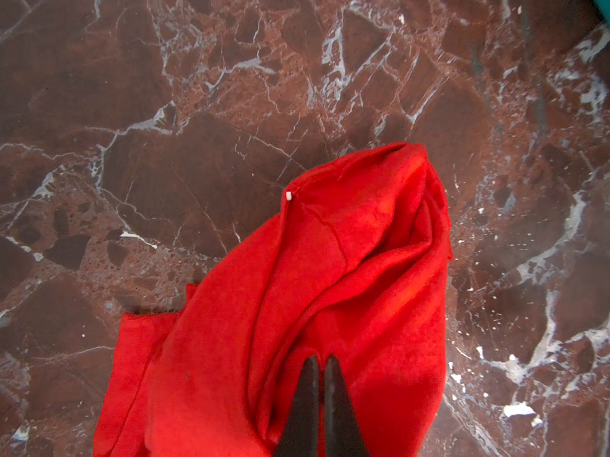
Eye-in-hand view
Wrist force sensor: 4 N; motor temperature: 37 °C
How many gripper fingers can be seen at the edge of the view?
Two gripper fingers can be seen.
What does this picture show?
A crumpled piece of bright red fabric lies on a brown marble-patterned surface with pale veins, with a dark gripper at the bottom edge and a bit of teal in the top right corner.
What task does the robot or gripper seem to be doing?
It seems to be handling a piece of fabric, perhaps to pick it up or fold it.
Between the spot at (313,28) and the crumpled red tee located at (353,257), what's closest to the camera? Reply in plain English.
Between the crumpled red tee located at (353,257) and the spot at (313,28), the nearer to the camera turns out to be the crumpled red tee located at (353,257).
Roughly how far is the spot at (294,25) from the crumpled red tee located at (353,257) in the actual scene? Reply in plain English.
The vector from the spot at (294,25) to the crumpled red tee located at (353,257) has a length of 17.6 centimetres.
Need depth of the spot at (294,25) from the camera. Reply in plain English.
The spot at (294,25) appears at a camera distance of 19.8 centimetres.
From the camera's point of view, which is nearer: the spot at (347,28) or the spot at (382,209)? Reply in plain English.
Looking at the spot at (347,28) and the spot at (382,209), the camera sits closer to the spot at (382,209).
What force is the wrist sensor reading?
The wrist force sensor is reading 4 N.
